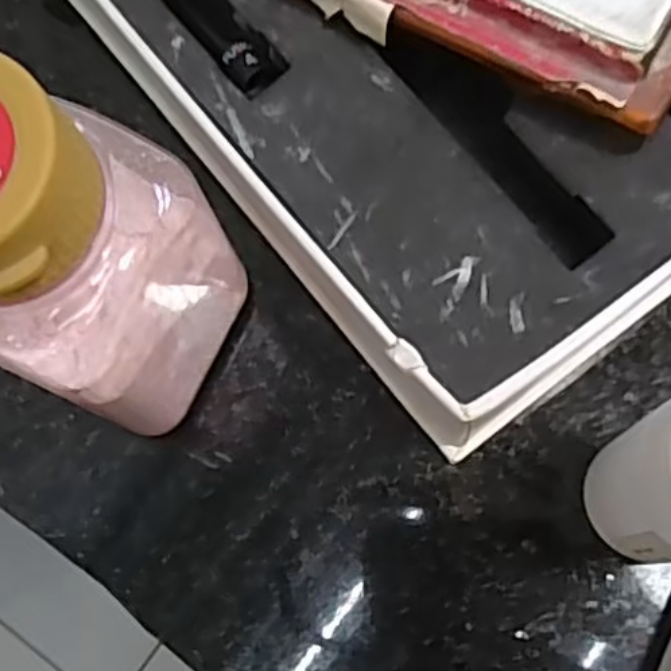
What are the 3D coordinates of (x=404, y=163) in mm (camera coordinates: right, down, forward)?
(12, -29, 155)

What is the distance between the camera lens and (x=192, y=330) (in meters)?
0.150

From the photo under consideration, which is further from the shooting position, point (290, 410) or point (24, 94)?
point (290, 410)

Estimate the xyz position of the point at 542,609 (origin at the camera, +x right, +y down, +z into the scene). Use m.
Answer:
(0.039, 0.052, 0.151)

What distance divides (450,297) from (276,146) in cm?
4.3

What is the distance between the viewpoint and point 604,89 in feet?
0.470

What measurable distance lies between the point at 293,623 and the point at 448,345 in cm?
6.2

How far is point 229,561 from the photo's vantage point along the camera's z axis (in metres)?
0.159

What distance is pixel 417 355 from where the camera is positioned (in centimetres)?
14.5

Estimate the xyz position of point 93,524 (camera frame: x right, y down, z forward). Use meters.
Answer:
(-0.049, 0.039, 0.163)

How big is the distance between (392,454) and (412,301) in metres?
0.033

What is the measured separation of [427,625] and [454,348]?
5.4 cm

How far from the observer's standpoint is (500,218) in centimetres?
15.0

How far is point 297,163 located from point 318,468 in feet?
0.188

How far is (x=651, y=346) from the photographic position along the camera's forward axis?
163 mm

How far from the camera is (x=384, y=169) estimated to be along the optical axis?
6.11 inches

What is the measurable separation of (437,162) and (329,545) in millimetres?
74

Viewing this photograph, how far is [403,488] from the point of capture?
16.0 cm

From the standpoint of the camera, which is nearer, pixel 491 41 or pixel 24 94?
pixel 24 94

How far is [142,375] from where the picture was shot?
0.138 metres
